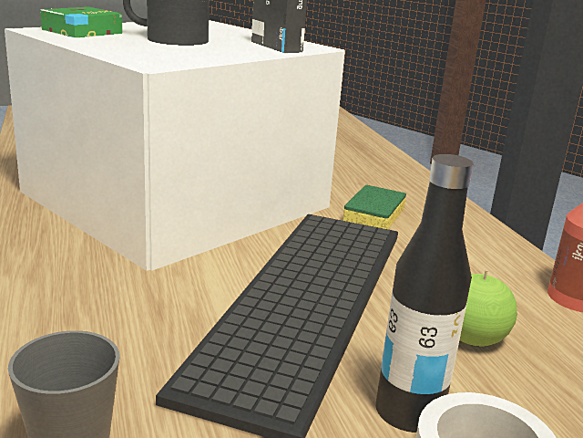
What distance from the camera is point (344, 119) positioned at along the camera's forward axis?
1490mm

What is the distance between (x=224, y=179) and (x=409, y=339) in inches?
14.71

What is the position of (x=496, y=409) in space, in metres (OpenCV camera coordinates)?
(0.162, 0.149, 0.530)

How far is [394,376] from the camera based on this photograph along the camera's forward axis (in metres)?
0.556

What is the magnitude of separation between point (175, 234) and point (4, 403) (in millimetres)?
292

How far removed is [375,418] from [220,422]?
0.133m

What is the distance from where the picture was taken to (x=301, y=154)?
924 millimetres

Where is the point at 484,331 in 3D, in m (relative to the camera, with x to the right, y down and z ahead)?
(0.189, 0.110, 0.660)

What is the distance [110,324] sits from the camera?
68.4 cm

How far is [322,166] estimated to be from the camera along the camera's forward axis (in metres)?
0.968

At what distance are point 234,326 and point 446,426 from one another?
0.231 meters

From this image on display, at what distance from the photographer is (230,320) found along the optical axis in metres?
0.674

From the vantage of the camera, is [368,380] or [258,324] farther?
[258,324]

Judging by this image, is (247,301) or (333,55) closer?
(247,301)

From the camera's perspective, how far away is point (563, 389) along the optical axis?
2.091 feet

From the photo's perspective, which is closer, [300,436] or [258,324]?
[300,436]

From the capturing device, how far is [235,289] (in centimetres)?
76.6
